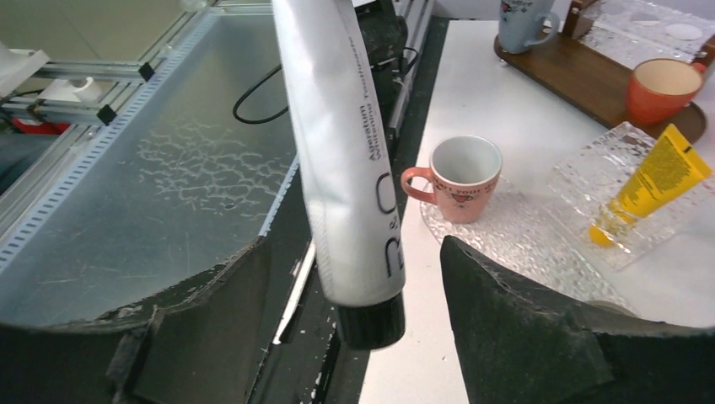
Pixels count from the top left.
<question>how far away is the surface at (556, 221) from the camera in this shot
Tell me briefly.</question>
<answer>Somewhere near 399 mm.</answer>
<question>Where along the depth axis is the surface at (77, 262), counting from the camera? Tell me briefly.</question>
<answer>Depth: 465 mm.</answer>
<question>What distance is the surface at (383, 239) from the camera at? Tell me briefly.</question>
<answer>The surface at (383, 239) sits about 124 mm away.</answer>
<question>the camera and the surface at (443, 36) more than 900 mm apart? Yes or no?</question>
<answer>no</answer>
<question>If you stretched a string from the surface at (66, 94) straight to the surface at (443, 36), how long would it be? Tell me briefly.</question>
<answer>Around 725 mm, point to point.</answer>
